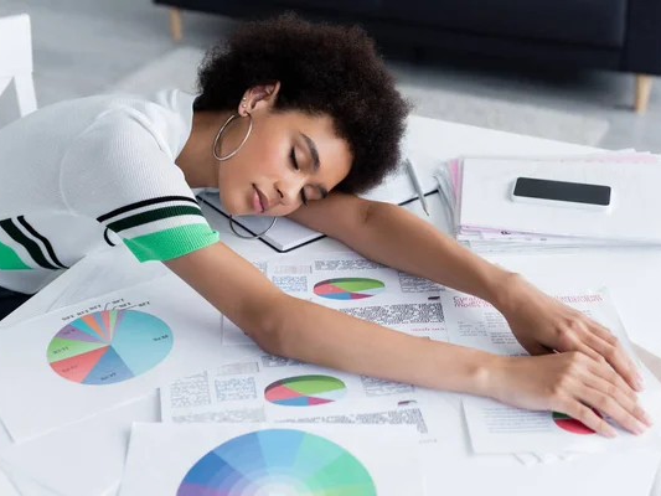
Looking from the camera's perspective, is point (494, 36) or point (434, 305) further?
point (494, 36)

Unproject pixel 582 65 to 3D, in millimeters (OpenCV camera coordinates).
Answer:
(796, -578, 2835)

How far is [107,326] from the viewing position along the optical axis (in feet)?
3.33

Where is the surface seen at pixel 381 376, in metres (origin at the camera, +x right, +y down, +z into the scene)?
(0.05, 0.14, 0.95)

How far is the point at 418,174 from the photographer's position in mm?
1399

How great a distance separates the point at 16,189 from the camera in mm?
1184

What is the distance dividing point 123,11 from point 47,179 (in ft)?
8.94

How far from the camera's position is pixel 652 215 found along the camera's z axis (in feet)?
4.08

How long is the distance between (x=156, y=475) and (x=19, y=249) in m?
0.55

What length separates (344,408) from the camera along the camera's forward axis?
900mm

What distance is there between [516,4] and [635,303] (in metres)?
1.91

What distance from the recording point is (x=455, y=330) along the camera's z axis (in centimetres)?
105

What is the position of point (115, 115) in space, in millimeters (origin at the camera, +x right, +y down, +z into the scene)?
(-271, -167, 1134)

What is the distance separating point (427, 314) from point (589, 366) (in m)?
0.21

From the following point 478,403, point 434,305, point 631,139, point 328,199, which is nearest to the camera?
point 478,403

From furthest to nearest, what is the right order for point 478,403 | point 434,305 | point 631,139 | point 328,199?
point 631,139
point 328,199
point 434,305
point 478,403

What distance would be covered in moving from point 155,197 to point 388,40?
7.31 feet

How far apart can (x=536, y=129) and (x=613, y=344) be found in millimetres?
1769

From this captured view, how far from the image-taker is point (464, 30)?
291cm

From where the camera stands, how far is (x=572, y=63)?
2843 mm

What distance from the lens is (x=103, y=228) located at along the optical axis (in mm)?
1179

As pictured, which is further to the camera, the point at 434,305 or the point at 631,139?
the point at 631,139

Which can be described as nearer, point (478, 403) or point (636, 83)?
point (478, 403)
